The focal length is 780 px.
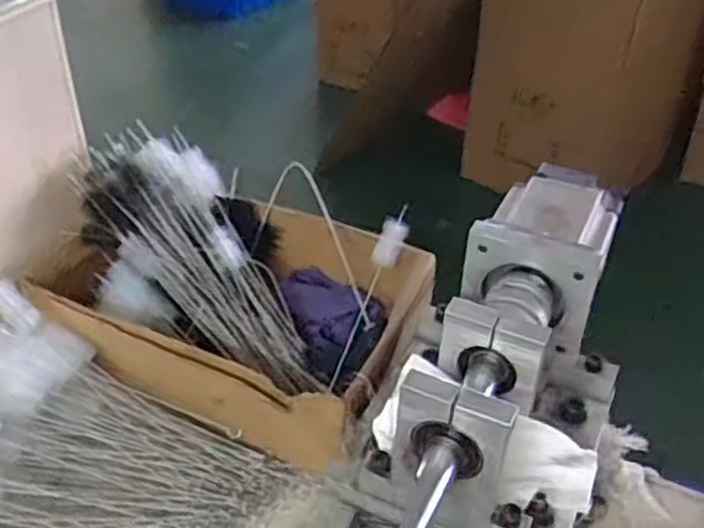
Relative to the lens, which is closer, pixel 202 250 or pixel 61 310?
pixel 61 310

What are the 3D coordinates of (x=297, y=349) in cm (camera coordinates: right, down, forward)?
(-4.3, 6.7, 61.7)

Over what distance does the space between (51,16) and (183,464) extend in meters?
0.341

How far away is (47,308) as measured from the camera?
584 mm

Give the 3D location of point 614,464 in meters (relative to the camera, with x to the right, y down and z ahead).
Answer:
(0.189, 0.145, 0.569)

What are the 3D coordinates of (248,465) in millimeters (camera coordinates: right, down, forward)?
(-75, 145, 566)

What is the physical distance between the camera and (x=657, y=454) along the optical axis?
2.462m

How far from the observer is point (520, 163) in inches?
99.51

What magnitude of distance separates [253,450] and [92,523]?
0.395 ft

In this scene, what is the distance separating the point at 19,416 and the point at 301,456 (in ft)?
0.639

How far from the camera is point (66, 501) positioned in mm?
511

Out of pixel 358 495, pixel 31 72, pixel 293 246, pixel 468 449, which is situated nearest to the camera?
pixel 468 449

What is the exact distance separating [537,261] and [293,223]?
25.7cm

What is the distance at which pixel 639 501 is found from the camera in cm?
55.9

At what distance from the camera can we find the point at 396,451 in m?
0.445

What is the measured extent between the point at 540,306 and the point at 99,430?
0.312 metres

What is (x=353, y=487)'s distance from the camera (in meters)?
0.484

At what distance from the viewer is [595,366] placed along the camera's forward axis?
538 mm

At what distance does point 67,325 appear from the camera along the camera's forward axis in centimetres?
58.0

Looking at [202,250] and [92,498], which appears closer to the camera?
[92,498]

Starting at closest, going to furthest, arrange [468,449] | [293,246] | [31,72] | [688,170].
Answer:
[468,449] → [31,72] → [293,246] → [688,170]

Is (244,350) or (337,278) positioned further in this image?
(337,278)
